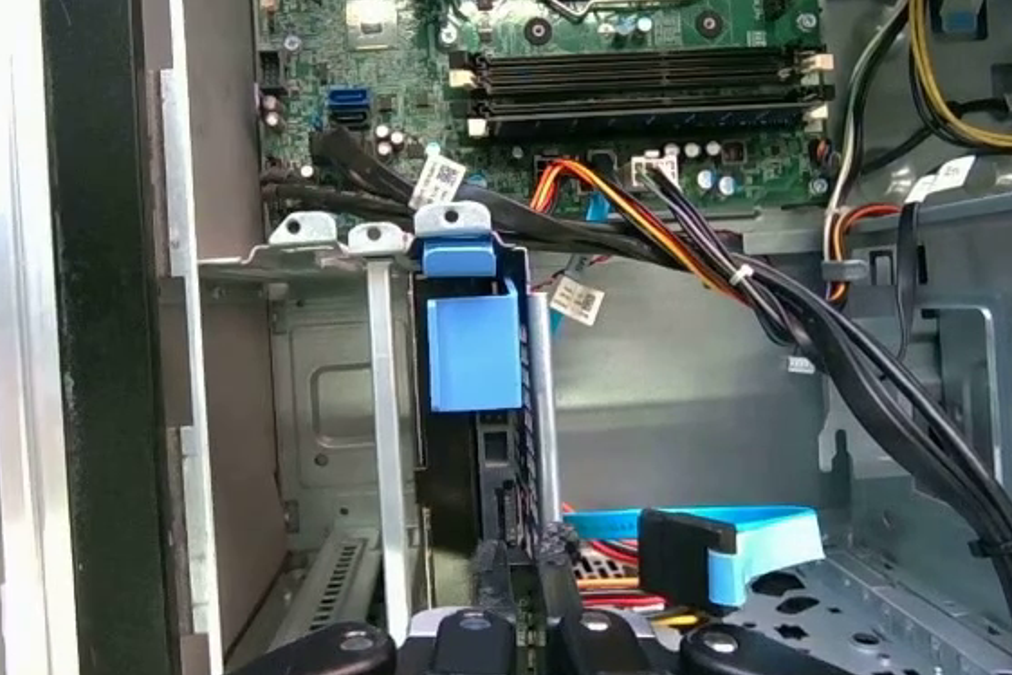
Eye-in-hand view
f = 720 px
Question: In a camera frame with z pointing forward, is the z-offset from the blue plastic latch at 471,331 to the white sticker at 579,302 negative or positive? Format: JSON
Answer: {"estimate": "positive"}

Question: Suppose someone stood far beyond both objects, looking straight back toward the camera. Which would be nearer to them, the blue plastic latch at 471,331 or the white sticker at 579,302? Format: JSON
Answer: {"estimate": "the white sticker"}

